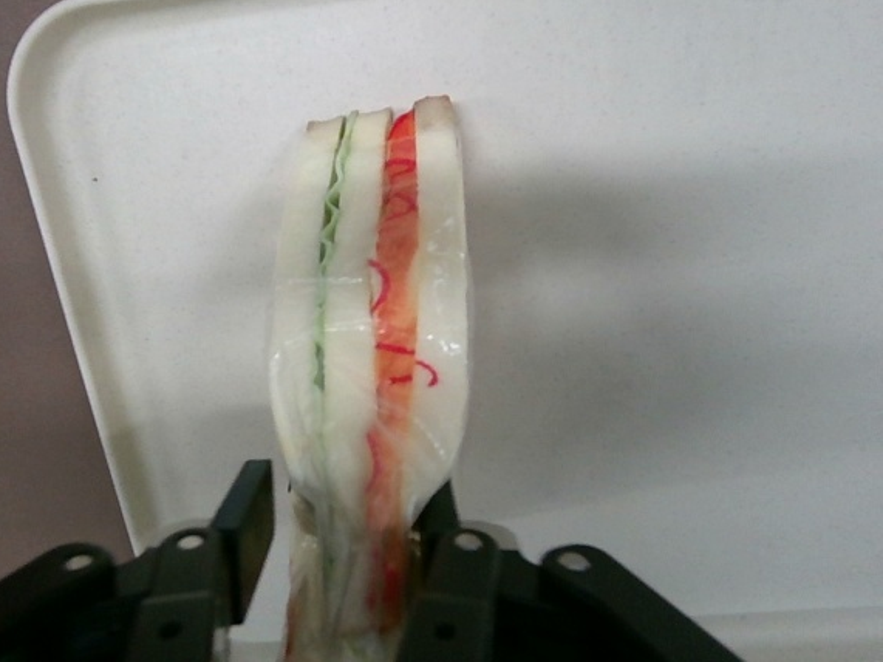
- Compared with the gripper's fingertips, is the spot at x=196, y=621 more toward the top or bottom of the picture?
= bottom
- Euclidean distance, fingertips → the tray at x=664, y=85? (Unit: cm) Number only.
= 15.2
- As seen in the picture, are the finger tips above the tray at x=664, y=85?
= no
